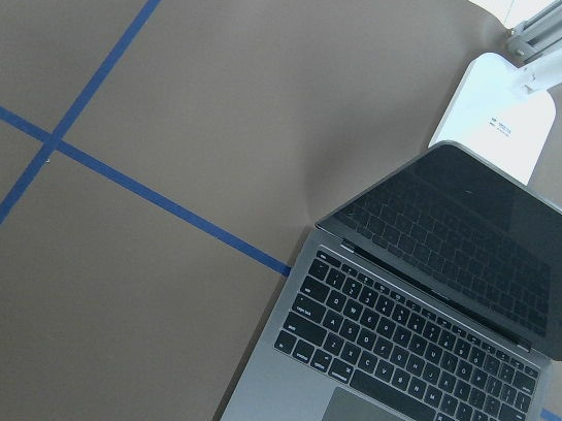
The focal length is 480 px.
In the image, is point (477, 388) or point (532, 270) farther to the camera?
point (477, 388)

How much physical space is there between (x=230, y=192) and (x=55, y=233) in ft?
0.53

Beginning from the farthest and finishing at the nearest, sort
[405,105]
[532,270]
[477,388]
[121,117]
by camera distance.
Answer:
[405,105], [477,388], [121,117], [532,270]

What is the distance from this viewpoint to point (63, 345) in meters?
0.41

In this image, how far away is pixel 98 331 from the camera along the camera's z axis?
0.41 m

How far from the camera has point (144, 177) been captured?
17.61 inches

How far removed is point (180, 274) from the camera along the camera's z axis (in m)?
0.44

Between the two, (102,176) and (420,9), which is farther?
(420,9)

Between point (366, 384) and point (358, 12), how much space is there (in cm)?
40.0

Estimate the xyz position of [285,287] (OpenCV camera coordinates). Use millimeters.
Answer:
(4, 73, 457)

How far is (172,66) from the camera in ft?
1.55

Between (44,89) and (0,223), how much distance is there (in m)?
0.13

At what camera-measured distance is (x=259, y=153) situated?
1.579ft

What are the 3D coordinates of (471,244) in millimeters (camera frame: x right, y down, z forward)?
(153, 27, 384)

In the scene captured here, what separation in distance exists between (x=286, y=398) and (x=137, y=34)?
37.6 centimetres

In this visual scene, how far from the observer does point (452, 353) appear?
1.604 feet

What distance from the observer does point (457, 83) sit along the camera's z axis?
560 mm

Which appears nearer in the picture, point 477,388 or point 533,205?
point 533,205

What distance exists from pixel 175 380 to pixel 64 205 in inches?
7.19

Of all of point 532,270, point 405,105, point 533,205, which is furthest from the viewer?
point 405,105

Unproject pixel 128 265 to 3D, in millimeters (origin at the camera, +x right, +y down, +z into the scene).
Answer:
(-137, 49, 430)

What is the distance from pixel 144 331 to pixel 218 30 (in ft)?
1.01

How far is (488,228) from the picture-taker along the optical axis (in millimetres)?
355
